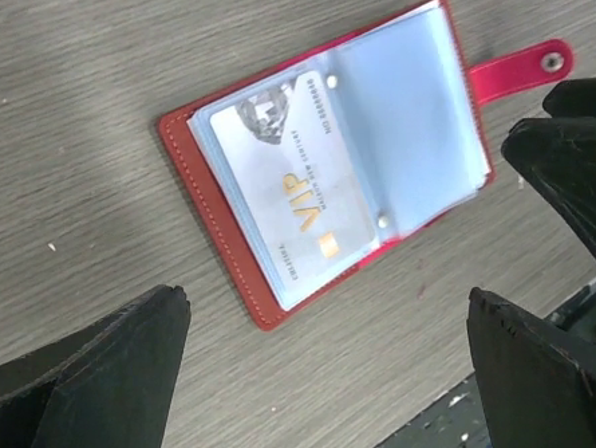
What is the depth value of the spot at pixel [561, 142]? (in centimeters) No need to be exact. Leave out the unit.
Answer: 14
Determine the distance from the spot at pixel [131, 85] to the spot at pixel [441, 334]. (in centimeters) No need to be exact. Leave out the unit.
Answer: 21
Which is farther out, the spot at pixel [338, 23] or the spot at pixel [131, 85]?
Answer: spot at pixel [338, 23]
